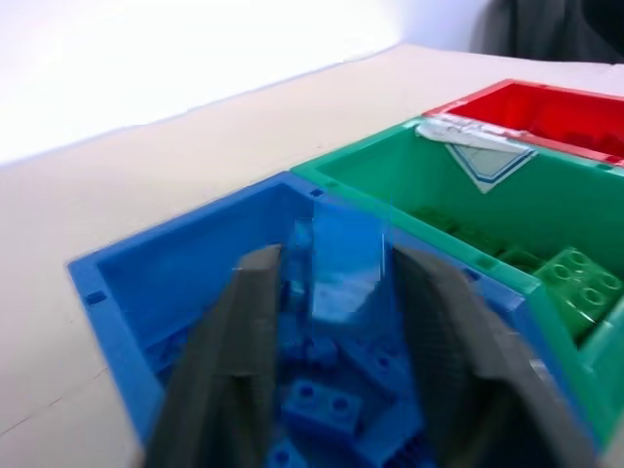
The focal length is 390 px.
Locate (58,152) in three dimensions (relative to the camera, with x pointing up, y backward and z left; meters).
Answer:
(0.108, -0.494, 0.329)

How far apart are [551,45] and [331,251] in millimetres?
1134

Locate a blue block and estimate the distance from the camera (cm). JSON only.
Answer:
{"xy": [344, 262], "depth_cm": 9.7}

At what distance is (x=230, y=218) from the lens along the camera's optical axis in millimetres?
200

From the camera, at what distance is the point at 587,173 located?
0.208 m

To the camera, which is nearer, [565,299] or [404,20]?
[565,299]

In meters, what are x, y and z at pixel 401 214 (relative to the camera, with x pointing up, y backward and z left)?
(0.010, -0.177, -0.041)

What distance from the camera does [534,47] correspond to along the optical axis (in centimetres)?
94.8

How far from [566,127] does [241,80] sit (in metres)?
0.461

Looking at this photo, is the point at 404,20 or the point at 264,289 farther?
the point at 404,20

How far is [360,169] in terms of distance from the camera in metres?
0.239

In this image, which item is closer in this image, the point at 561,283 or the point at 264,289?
the point at 264,289

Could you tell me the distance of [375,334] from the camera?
93 millimetres

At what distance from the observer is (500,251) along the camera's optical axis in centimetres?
25.3

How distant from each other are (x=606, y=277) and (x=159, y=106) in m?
0.548

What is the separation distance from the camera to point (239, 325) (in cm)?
6.5

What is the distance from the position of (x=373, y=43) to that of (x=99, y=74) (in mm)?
497

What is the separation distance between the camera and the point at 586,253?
221 mm
